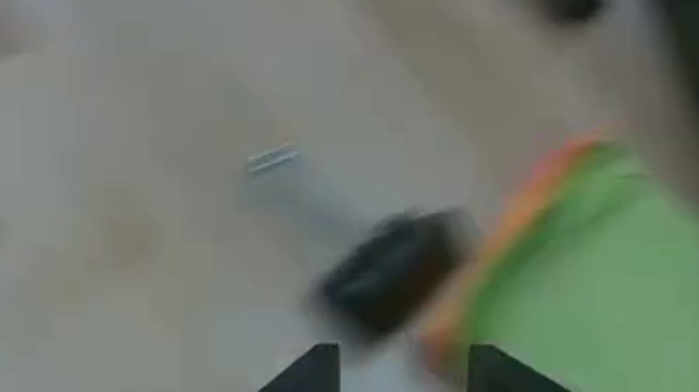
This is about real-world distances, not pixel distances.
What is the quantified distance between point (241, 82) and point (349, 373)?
0.089 meters

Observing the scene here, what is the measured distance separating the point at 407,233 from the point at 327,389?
8.0cm

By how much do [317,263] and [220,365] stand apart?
3.5 centimetres

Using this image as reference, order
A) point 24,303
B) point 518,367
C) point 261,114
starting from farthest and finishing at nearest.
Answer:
point 261,114
point 24,303
point 518,367

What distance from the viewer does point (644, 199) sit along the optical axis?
0.184 meters

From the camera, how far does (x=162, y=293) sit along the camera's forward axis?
0.490ft

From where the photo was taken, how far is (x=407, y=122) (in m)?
0.187

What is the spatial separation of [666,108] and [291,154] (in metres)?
0.120

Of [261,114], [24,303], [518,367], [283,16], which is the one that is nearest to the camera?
[518,367]

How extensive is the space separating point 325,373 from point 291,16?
0.139m

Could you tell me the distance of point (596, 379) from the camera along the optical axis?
15.2 centimetres

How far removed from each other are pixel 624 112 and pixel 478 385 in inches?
5.39

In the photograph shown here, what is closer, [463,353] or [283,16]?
[463,353]

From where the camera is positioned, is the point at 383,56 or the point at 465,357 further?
the point at 383,56

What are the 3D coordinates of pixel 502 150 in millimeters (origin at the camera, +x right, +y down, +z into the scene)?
(44, -13, 187)

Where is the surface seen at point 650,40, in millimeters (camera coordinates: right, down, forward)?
(101, -52, 220)

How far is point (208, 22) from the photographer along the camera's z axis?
0.197 m

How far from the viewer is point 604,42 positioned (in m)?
0.217

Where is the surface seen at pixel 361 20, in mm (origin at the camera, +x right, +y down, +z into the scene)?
(4, -54, 206)

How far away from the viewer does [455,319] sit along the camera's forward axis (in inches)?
6.00

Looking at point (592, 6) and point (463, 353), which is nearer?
point (463, 353)

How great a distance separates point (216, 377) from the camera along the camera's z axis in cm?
14.1

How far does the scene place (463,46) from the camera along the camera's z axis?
20.6cm
